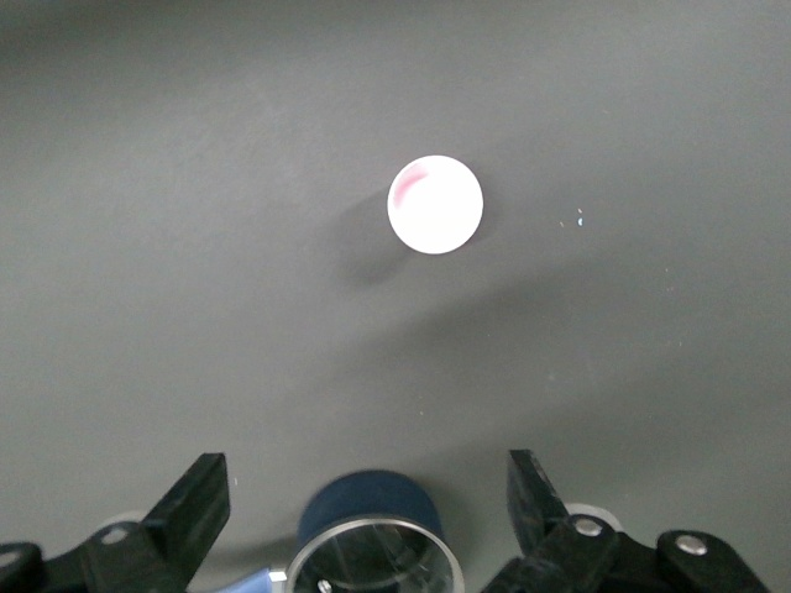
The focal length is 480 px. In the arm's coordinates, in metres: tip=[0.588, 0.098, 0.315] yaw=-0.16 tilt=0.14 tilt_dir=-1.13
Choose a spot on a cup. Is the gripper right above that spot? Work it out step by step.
Cup: at (433, 204)
Spot straight below the gripper: (364, 302)
Error right in the picture ≈ 0.062 m
Error up in the picture ≈ 0.093 m
Picture right, in the arm's axes = (cos(yaw), sin(yaw)) = (cos(-0.16), sin(-0.16)) = (0.987, -0.159)
Picture up, in the arm's axes = (-sin(yaw), cos(yaw)) = (0.159, 0.987)
Move = error right · picture right + error up · picture up = 0.062 · (0.987, -0.159) + 0.093 · (0.159, 0.987) = (0.076, 0.082) m
Goal = tip + move = (0.588, 0.098) + (0.076, 0.082) = (0.664, 0.180) m
Length of the move = √(0.076² + 0.082²) = 0.112 m
Lined up (within 0.02 m)? 0.112 ≥ 0.02, so no
